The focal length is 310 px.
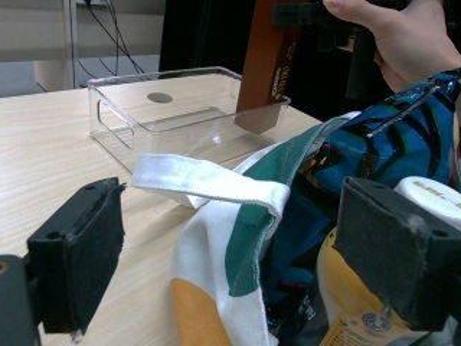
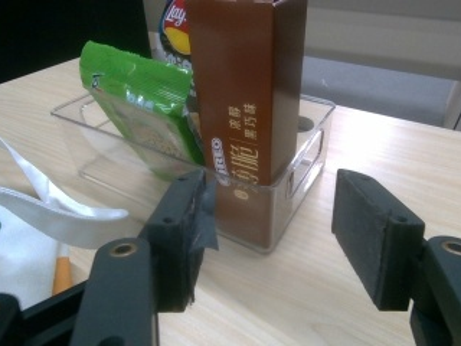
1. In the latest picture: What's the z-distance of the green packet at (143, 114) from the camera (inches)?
9
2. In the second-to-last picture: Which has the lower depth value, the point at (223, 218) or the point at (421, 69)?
point at (223, 218)
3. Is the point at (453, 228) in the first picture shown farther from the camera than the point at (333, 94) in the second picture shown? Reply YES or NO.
NO.
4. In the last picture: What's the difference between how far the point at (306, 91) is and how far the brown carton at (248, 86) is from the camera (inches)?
71
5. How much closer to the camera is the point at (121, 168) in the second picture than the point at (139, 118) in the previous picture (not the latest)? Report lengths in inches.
7
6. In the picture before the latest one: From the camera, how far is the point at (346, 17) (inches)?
12
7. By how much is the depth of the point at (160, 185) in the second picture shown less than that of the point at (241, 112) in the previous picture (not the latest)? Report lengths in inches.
4
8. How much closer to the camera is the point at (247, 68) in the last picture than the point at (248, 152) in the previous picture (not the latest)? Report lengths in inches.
12
